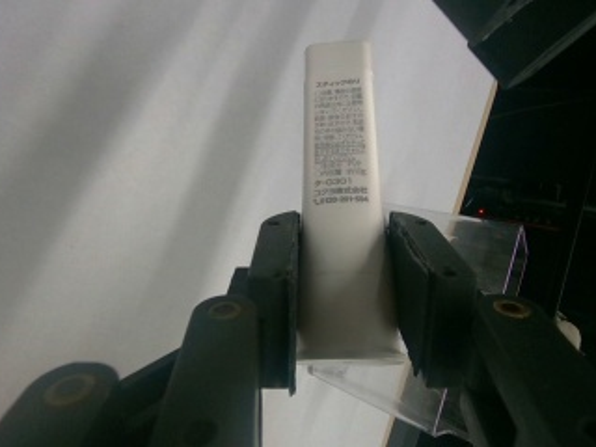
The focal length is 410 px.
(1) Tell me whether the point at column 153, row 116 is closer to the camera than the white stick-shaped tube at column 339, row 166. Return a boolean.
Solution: False
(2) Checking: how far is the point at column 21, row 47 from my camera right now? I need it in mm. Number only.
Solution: 112
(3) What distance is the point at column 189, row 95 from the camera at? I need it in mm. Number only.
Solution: 156
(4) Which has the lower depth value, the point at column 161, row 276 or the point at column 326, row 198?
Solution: point at column 326, row 198
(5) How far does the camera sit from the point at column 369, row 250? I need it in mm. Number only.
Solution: 91
